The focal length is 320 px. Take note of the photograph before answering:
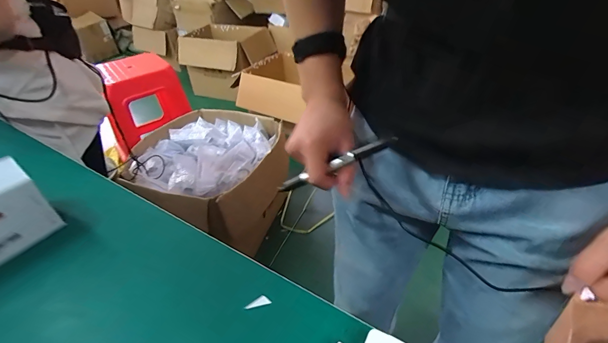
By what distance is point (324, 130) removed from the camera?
0.383m

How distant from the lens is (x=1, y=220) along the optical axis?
0.331 m

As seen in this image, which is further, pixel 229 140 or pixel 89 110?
pixel 229 140

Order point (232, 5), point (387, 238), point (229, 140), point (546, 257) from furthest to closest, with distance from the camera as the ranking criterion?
point (232, 5) > point (229, 140) > point (387, 238) > point (546, 257)

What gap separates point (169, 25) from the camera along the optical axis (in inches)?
97.60

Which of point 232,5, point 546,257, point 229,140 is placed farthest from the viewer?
point 232,5

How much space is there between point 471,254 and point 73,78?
0.823m

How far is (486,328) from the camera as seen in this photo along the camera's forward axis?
1.446ft

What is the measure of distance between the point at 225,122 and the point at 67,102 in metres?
0.629

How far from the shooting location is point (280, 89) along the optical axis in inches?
75.96

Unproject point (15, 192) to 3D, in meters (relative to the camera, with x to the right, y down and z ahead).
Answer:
(-0.296, 0.021, 0.331)

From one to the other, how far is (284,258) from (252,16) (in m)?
1.859

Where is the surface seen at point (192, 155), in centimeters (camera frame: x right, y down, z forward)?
(-37.5, -5.3, 108.5)

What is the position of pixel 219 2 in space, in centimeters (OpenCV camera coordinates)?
(-61.4, -122.9, 235.6)

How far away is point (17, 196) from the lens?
33.3 cm

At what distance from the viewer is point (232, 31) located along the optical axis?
233.1 cm

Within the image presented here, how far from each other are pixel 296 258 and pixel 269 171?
0.385 metres

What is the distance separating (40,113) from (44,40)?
15.9 centimetres

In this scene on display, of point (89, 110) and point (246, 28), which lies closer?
point (89, 110)

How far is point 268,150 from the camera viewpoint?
41.86 inches

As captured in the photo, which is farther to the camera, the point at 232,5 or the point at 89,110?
the point at 232,5

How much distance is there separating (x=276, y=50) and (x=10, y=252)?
6.485ft

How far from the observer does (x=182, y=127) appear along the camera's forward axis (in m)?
1.273
